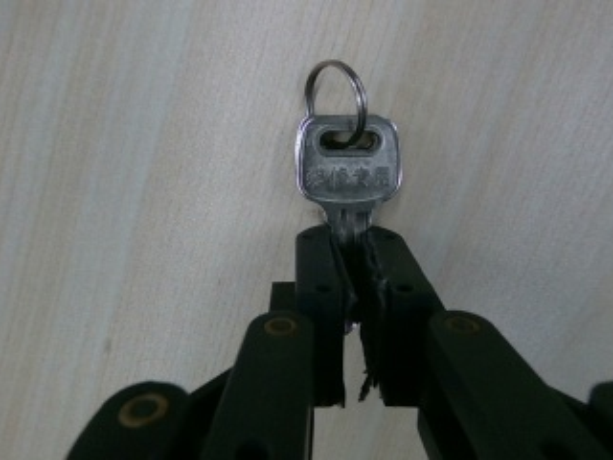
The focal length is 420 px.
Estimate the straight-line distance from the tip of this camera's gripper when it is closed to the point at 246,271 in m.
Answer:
0.029

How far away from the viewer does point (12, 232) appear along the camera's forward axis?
117mm

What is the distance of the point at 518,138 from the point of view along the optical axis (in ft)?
0.354

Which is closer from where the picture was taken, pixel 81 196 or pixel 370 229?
pixel 370 229

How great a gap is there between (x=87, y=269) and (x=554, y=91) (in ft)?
0.444

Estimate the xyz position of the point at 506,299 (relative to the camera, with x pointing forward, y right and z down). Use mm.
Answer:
(113, 55, 19)

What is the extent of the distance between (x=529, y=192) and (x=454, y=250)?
0.97 inches

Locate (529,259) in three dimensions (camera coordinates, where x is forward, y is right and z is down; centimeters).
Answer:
(11.1, 6.1, 0.8)

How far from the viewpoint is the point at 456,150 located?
0.358 ft

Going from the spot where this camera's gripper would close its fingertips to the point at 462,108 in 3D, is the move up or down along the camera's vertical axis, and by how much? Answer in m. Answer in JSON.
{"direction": "up", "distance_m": 0.038}

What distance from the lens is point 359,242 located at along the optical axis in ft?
0.308

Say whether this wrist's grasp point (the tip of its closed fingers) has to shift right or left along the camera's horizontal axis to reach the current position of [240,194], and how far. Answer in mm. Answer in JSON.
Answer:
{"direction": "left", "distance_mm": 30}

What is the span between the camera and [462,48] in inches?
4.18

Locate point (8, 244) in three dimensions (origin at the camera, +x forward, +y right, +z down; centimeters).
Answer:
(11.8, -8.5, 0.4)

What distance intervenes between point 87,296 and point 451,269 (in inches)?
4.04

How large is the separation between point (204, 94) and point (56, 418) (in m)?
0.105

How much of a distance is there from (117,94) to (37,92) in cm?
2.2

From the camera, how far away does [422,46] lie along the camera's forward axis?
0.107 meters

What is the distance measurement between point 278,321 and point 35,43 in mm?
102

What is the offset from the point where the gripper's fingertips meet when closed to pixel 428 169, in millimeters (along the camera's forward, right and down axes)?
(-2, 21, -23)

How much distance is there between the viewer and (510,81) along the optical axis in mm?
106

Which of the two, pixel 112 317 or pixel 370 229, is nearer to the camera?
pixel 370 229

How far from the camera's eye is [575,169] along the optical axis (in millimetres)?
108

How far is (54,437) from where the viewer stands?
0.125 m
